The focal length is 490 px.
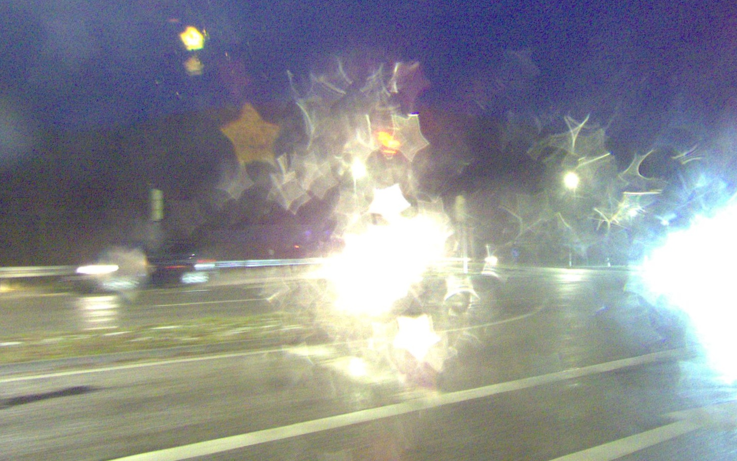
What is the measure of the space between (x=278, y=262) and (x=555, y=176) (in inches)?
961

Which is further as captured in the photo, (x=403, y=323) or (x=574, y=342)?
(x=403, y=323)

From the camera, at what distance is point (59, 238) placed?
20309 mm

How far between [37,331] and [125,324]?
3.81ft

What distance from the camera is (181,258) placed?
1638cm

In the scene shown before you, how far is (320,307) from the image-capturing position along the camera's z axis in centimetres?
918

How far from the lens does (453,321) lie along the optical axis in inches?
359

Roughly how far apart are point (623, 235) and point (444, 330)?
34.1 metres

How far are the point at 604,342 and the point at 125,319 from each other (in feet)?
25.4

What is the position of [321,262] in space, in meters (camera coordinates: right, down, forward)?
(-2.92, 1.90, 30.38)

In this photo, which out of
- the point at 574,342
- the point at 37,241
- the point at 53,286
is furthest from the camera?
the point at 37,241

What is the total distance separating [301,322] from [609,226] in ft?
117

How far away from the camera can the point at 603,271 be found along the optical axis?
3770cm

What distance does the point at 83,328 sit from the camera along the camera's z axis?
23.1 ft

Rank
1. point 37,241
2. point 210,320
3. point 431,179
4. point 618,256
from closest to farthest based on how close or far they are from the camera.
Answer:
1. point 210,320
2. point 37,241
3. point 431,179
4. point 618,256

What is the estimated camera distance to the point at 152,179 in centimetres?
1895

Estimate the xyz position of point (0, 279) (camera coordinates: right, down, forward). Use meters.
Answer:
(-11.17, 1.42, 14.52)

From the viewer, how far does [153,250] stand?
50.8 feet

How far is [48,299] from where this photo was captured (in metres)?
11.3

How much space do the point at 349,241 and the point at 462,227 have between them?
16.8 m

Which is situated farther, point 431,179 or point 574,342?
point 431,179

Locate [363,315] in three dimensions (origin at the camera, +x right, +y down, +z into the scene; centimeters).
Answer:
(-8, 140, 840)
